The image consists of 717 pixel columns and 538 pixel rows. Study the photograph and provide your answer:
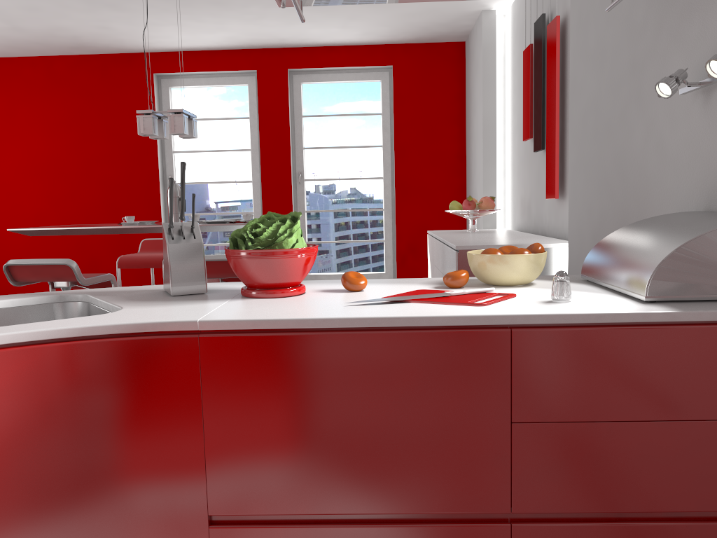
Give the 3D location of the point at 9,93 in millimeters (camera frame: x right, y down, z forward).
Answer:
(-3398, -1707, 6044)

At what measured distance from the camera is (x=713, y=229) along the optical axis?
1238 millimetres

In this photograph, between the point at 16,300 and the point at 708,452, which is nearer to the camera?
the point at 708,452

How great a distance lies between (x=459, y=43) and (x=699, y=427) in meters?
5.27

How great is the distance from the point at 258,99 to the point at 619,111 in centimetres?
437

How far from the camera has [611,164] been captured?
88.7 inches

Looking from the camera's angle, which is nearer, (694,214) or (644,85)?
(694,214)

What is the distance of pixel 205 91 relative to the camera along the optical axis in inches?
240

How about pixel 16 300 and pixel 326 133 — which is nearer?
pixel 16 300

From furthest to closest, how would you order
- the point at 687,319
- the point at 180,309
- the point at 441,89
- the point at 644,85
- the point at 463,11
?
the point at 441,89, the point at 463,11, the point at 644,85, the point at 180,309, the point at 687,319

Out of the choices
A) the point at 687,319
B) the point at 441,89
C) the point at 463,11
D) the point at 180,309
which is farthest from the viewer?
the point at 441,89

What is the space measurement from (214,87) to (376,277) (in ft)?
8.03

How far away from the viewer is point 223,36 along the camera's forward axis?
5.46 metres

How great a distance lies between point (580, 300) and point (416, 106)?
4890 mm

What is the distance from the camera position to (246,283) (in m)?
1.48

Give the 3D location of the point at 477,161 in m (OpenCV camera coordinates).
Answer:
(1.02, -0.92, 5.31)

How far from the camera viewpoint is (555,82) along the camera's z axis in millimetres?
3457

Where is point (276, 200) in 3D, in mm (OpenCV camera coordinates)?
(-797, -667, 6064)

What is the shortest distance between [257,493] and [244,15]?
4462 mm

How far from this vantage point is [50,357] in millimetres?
1152

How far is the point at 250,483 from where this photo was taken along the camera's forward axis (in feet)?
4.03

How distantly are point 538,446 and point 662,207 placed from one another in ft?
3.31

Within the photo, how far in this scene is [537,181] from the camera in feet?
13.6
